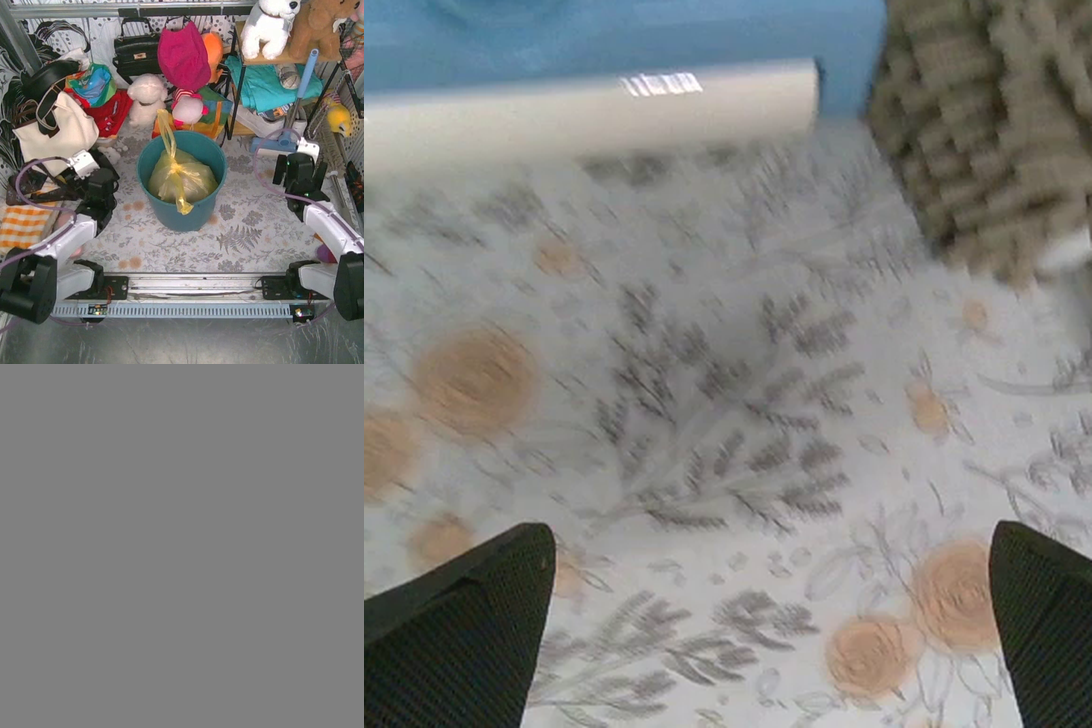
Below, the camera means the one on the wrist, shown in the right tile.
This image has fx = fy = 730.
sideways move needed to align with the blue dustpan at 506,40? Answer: Left: 7.5 cm.
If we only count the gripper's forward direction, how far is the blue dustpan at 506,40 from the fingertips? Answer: 14.1 cm.
